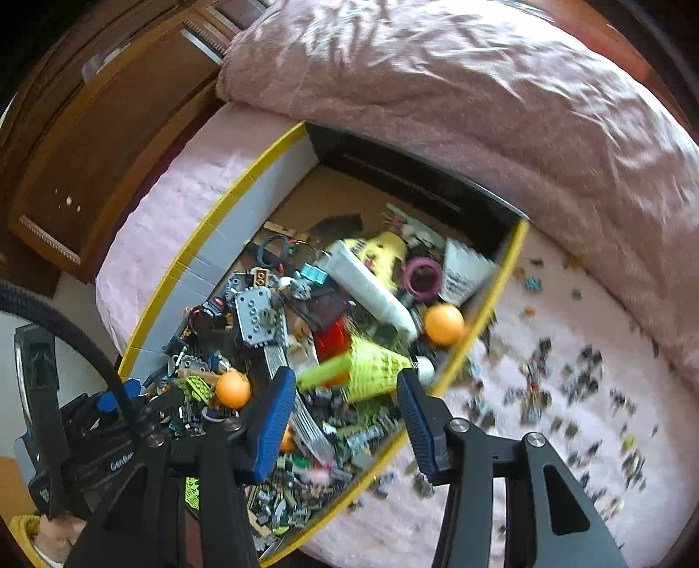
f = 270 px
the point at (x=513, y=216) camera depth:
23 centimetres
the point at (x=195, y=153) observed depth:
47 centimetres
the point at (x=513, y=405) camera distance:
25 centimetres
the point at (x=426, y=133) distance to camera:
31 centimetres
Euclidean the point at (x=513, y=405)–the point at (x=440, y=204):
25 centimetres
